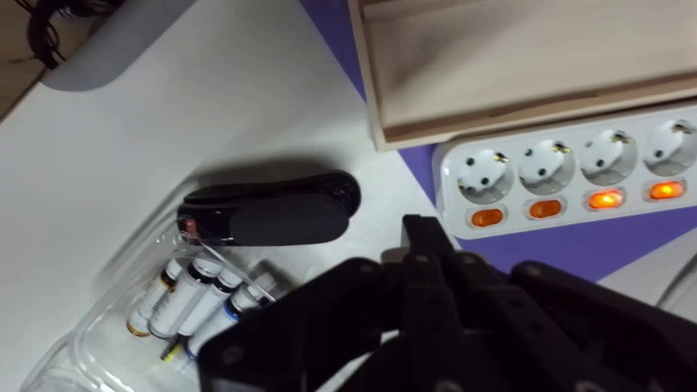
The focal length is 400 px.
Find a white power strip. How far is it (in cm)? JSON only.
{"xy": [572, 188], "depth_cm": 28.3}
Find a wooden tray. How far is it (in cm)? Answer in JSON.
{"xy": [370, 81], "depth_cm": 28.2}
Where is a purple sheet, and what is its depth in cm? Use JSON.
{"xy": [594, 248], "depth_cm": 33.8}
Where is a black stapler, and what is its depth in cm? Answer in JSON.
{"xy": [266, 210], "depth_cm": 27.1}
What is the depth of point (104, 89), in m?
0.30
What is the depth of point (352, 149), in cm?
31.3
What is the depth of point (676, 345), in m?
0.09
